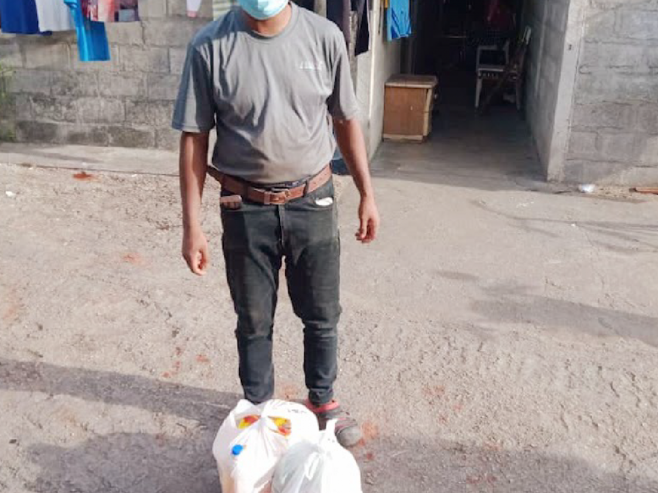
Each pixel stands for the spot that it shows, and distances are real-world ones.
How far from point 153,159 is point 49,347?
3.76m

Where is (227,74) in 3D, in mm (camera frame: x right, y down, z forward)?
(-334, -570, 2432)

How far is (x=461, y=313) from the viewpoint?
164 inches

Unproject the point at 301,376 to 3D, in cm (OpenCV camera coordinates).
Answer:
(-13, 62, 348)

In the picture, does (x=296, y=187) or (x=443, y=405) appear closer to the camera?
(x=296, y=187)

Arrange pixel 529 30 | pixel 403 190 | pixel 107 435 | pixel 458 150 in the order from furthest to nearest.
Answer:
pixel 529 30 → pixel 458 150 → pixel 403 190 → pixel 107 435

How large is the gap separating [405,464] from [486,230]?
9.46ft

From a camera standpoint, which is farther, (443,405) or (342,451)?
(443,405)

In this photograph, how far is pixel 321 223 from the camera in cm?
271

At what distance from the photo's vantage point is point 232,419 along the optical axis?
249cm

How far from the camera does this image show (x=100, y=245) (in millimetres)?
5031

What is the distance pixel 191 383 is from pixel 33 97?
5.27 metres

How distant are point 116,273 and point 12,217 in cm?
148

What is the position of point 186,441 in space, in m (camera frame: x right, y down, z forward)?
(-0.58, 0.79, 3.00)

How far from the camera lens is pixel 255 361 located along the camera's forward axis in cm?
289

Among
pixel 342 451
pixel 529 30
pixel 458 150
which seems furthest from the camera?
pixel 529 30

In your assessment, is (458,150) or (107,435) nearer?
(107,435)

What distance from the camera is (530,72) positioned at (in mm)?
9422

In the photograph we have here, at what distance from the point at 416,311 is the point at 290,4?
2.11 meters

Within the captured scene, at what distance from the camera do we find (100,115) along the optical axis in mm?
7492

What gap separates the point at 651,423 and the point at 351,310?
1646 mm

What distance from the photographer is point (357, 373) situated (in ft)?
11.5

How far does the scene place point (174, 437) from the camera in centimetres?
303
